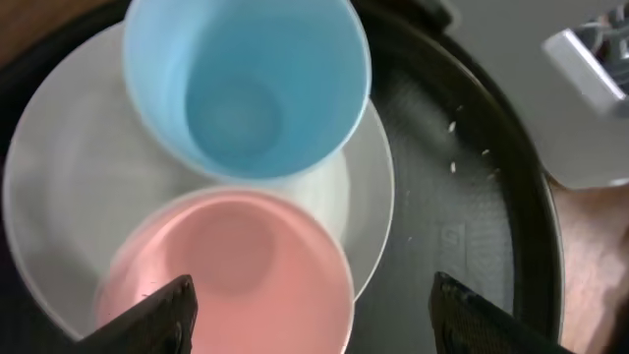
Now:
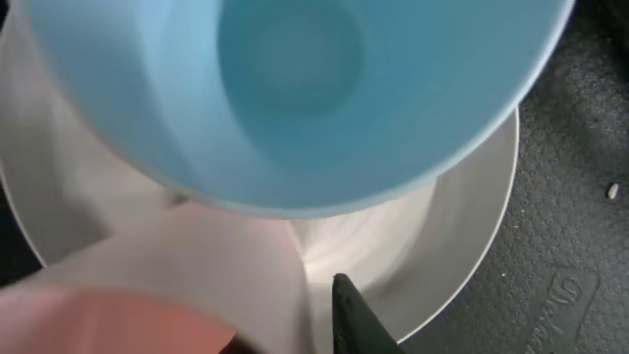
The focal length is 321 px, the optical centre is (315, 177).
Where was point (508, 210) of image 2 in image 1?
[399, 194]
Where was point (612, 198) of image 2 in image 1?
[454, 170]
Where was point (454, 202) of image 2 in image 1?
[364, 194]
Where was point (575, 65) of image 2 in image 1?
[408, 98]
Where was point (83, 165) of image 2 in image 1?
[79, 232]
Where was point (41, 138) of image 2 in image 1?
[44, 215]
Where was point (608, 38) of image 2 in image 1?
[419, 81]
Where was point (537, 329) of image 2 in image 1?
[442, 271]
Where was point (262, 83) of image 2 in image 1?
[218, 141]
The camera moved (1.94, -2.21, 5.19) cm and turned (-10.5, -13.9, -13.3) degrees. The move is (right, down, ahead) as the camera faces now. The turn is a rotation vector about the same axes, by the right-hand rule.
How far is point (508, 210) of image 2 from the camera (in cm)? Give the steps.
Match in image 1: (399, 194)
Lens distortion: small
Without the rotation = (399, 194) rotated by (10.5, 13.9, 13.3) degrees = (489, 165)
Parallax in y = 165 - 210 = -45 px
Pixels from centre = 165 - 177 = -12 px
Depth = (focal length * move down - pixels from centre * move ahead) / parallax = (321 * (-2.21) - (-12) * 5.19) / (-45) = (-709.41 - (-62.28)) / (-45) = -647.13 / (-45) = 14.4 cm
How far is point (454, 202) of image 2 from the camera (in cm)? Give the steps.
Match in image 1: (364, 194)
Lens distortion: small
Without the rotation = (364, 194) rotated by (10.5, 13.9, 13.3) degrees = (450, 156)
Parallax in y = 156 - 202 = -46 px
Pixels from centre = 156 - 177 = -21 px
Depth = (focal length * move down - pixels from centre * move ahead) / parallax = (321 * (-2.21) - (-21) * 5.19) / (-46) = (-709.41 - (-108.99)) / (-46) = -600.42 / (-46) = 13.1 cm
